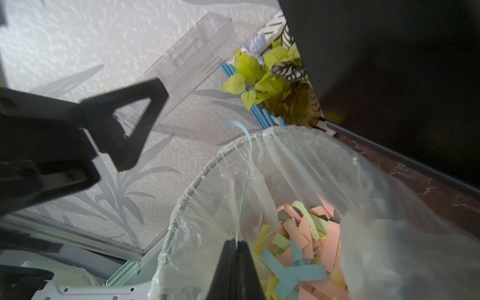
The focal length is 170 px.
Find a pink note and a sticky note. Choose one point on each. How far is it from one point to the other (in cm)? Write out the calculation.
Pink note: at (330, 246), depth ≈ 24.6 cm
Sticky note: at (312, 272), depth ≈ 25.6 cm
Gap across the image ≈ 4.8 cm
Depth gap = 25.6 − 24.6 = 1.0 cm
Straight-line distance = √(gap across the image² + depth gap²) = √(4.8² + 1.0²) = 4.9 cm
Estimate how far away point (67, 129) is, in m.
0.134
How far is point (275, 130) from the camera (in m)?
0.216
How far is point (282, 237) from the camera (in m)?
0.311
